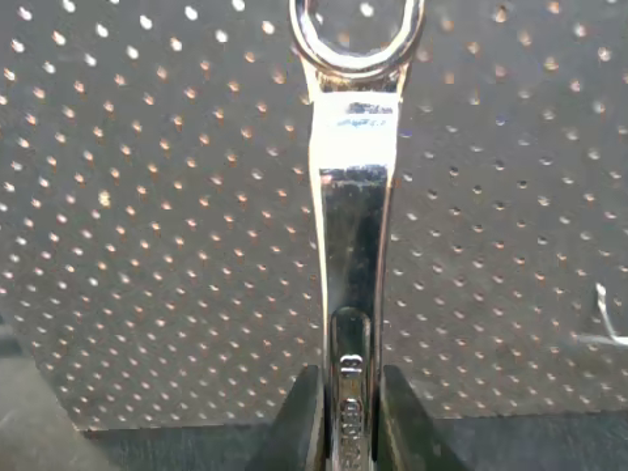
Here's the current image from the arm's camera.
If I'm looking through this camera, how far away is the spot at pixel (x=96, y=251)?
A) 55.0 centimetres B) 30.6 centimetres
B)
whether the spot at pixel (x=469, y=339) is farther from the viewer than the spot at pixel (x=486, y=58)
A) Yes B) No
A)
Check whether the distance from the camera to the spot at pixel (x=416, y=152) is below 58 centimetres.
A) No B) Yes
B)
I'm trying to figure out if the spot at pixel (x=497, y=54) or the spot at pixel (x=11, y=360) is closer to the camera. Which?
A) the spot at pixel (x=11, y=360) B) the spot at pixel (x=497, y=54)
B)
